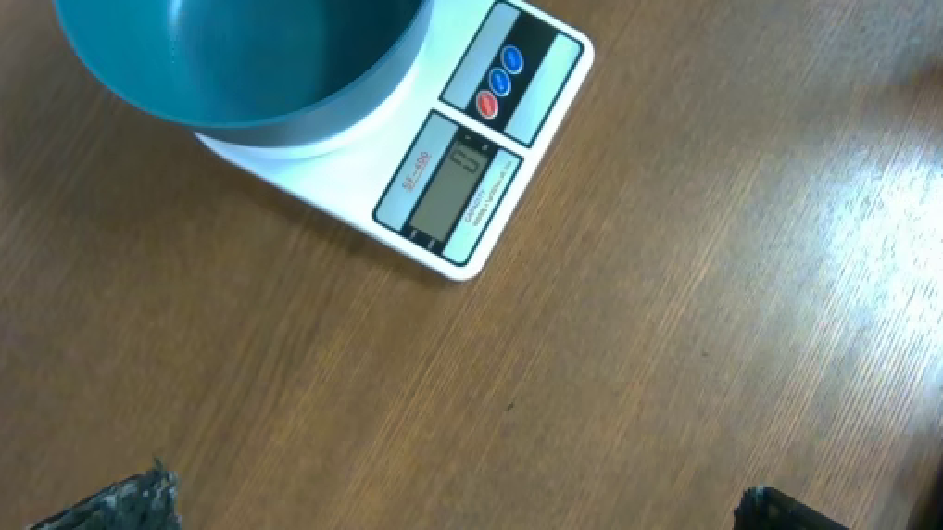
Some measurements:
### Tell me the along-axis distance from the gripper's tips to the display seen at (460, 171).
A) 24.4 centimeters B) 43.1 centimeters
A)

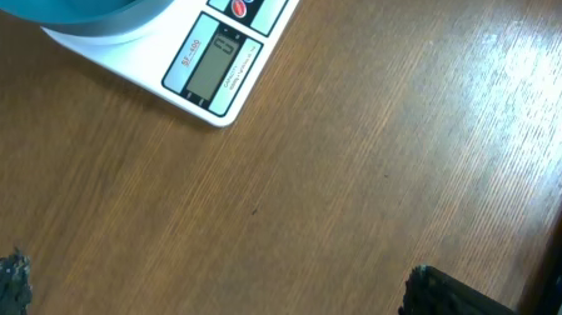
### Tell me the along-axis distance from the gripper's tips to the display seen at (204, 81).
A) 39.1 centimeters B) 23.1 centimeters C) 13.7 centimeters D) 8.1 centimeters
B)

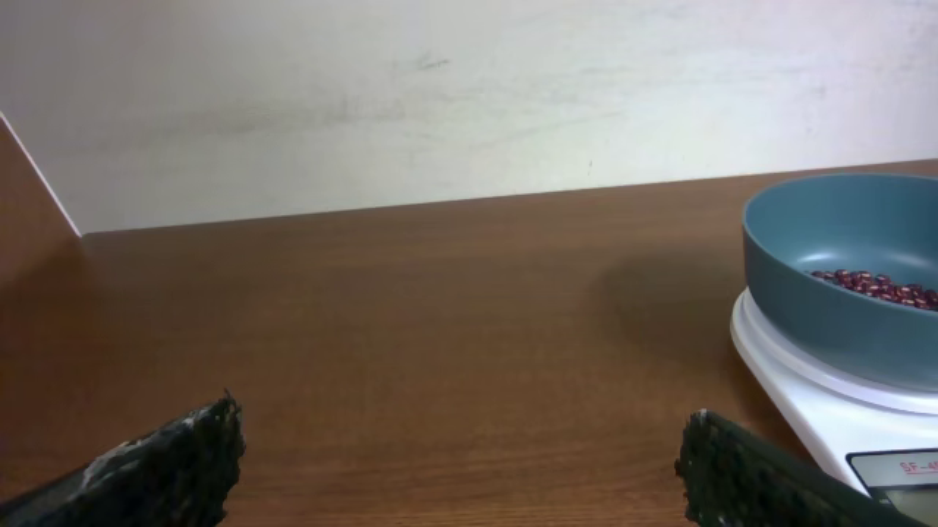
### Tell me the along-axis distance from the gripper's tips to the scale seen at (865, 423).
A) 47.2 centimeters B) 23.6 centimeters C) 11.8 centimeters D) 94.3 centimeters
C)

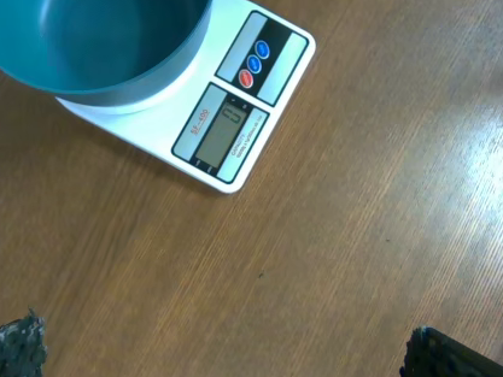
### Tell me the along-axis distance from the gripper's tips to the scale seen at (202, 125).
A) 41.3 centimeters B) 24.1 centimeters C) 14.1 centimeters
B)

